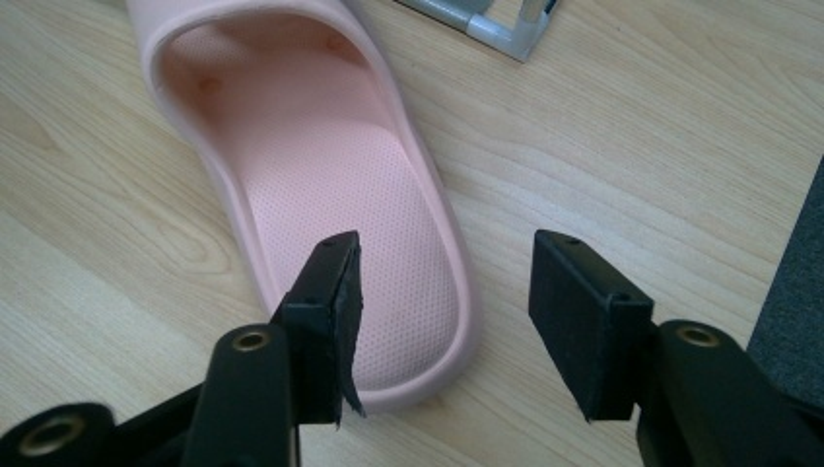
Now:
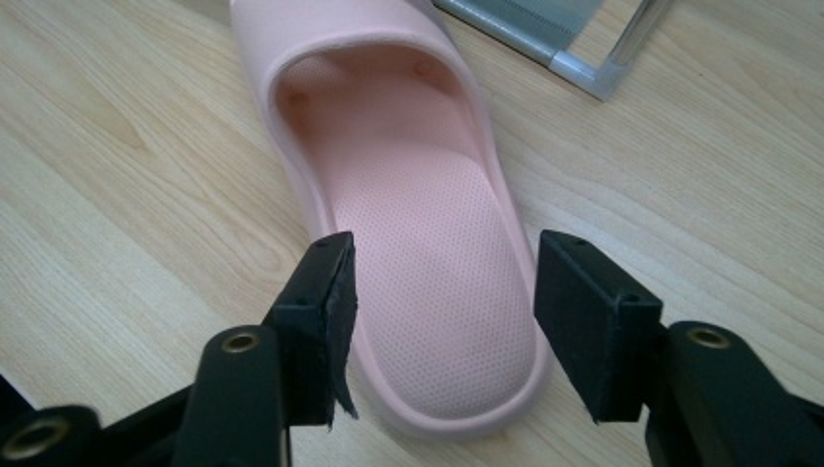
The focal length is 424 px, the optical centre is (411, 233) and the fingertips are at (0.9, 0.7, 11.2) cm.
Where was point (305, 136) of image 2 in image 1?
[212, 118]
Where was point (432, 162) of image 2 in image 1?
[346, 135]
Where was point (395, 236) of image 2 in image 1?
[311, 212]
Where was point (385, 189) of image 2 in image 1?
[299, 166]
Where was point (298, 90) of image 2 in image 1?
[200, 71]
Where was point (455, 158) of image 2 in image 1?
[370, 130]
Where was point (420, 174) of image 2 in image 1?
[334, 148]
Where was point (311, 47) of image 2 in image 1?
[189, 19]
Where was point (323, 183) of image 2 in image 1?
[232, 165]
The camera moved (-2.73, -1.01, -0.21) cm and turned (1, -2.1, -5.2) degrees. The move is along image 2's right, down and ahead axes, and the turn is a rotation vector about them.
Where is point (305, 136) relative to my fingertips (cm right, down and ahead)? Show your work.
Match in image 1: (212, 118)
Lens distortion: small
With the camera's turn undone = (212, 118) rotated by (-1, 2.1, 5.2) degrees = (242, 111)
Parallax in x = 242 - 305 = -63 px
Pixels from centre = 242 - 411 = -169 px
Depth = (focal length * move right - pixels from centre * move ahead) / parallax = (424 * (-2.73) - (-169) * (-0.21)) / (-63) = (-1157.52 - 35.49) / (-63) = -1193.01 / (-63) = 18.9 cm
Right of the camera = (x - centre x) * depth / focal length = (305 - 411) * 18.9 / 424 = -4.7 cm
Down from the camera = (y - centre y) * depth / focal length = (136 - 233) * 18.9 / 424 = -4.3 cm
Offset = (right, down, depth) - fingertips = (-4.7, -4.3, 18.9) - (0.9, 0.7, 11.2) = (-5.6, -5.0, 7.7) cm
Between the fingers? no
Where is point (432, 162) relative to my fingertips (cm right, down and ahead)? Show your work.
Match in image 1: (346, 135)
Lens distortion: small
With the camera's turn undone = (346, 135) rotated by (-1, 2.1, 5.2) degrees = (371, 138)
Parallax in x = 371 - 432 = -61 px
Pixels from centre = 371 - 411 = -40 px
Depth = (focal length * move right - pixels from centre * move ahead) / parallax = (424 * (-2.73) - (-40) * (-0.21)) / (-61) = (-1157.52 - 8.4) / (-61) = -1165.92 / (-61) = 19.1 cm
Right of the camera = (x - centre x) * depth / focal length = (432 - 411) * 19.1 / 424 = 0.9 cm
Down from the camera = (y - centre y) * depth / focal length = (162 - 233) * 19.1 / 424 = -3.2 cm
Offset = (right, down, depth) - fingertips = (0.9, -3.2, 19.1) - (0.9, 0.7, 11.2) = (0.0, -3.9, 7.9) cm
Between the fingers? no
